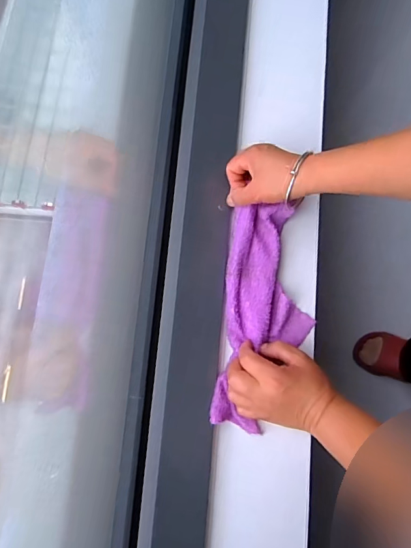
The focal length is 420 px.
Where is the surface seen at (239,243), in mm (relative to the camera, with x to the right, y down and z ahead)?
(42, -37, 510)

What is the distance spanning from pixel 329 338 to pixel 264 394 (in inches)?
33.06

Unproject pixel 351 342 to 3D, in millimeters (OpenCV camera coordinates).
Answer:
(430, 201, 1228)

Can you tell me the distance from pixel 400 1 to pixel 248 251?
204.5 centimetres

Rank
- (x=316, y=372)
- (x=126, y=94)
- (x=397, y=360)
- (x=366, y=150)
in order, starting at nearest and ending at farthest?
(x=366, y=150)
(x=316, y=372)
(x=397, y=360)
(x=126, y=94)

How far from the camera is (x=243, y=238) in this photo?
0.510 meters

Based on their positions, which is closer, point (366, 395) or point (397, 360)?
point (397, 360)

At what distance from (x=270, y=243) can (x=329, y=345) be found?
0.813m

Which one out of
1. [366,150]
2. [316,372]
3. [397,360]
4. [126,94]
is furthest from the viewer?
[126,94]

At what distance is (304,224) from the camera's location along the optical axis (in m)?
0.537

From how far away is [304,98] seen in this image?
3.930 ft

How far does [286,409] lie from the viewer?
1.520 ft

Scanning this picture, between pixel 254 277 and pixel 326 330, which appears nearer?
pixel 254 277

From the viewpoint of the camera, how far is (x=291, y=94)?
3.918 feet

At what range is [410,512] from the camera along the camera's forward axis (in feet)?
1.286

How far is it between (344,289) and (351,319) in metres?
0.093

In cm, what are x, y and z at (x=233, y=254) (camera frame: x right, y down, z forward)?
(3.5, -2.4, 51.0)

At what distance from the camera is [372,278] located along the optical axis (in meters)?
1.219

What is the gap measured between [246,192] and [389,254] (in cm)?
85.3

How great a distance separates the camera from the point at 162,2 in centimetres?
100.9

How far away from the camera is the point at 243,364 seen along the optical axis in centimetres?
47.3

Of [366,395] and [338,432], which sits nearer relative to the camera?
[338,432]
